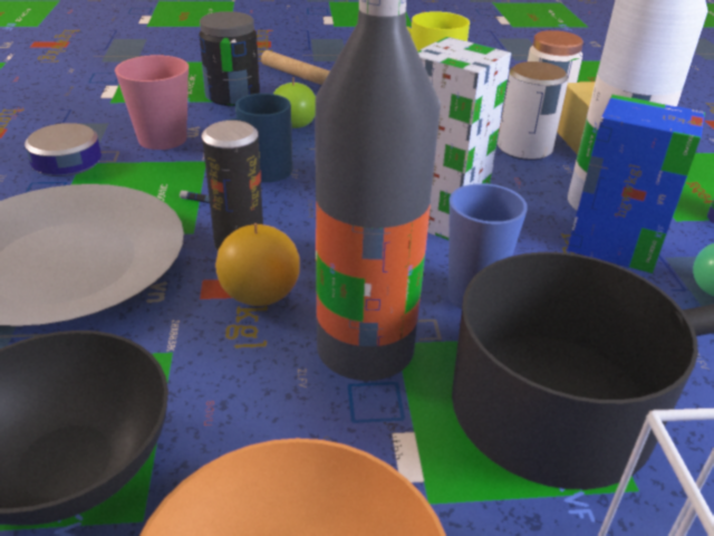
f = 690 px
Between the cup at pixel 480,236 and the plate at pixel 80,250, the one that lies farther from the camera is the plate.
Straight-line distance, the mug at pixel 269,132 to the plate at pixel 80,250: 0.25 m.
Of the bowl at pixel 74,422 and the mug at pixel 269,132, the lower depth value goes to the bowl.
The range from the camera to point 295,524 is 0.47 m.
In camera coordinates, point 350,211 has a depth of 0.49 m.
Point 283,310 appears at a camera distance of 0.66 m.
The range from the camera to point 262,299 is 0.63 m.
